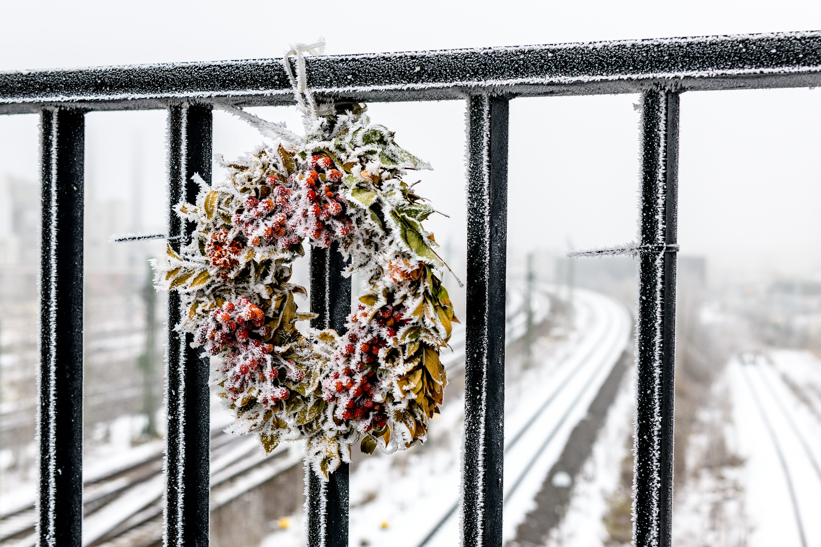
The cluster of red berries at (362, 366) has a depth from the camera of 45.5 centimeters.
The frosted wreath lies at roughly 48.9 centimeters from the camera.
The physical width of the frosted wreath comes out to 27.3 centimeters.
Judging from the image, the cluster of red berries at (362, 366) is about 9.3 centimeters long.
